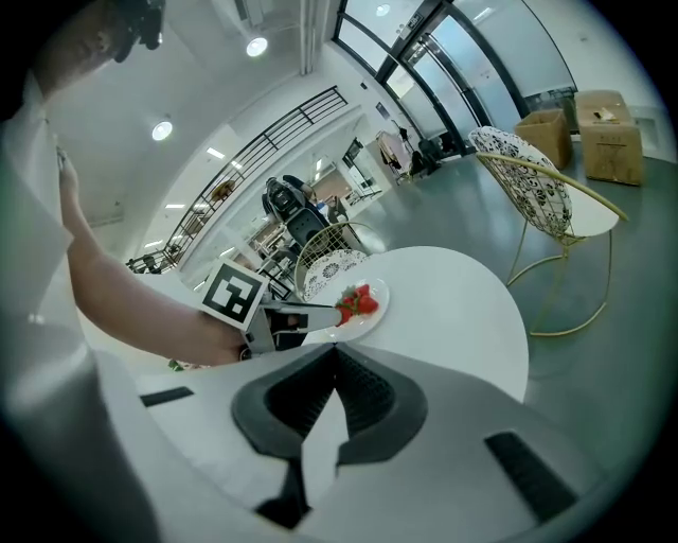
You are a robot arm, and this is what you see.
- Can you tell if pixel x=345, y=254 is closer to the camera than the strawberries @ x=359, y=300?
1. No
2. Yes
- 1
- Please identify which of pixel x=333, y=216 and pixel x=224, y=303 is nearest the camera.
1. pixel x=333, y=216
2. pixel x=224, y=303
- 2
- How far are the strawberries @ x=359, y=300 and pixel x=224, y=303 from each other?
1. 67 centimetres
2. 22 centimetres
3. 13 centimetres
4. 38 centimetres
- 2
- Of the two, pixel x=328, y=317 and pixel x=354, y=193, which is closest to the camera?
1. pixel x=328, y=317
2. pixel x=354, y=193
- 1
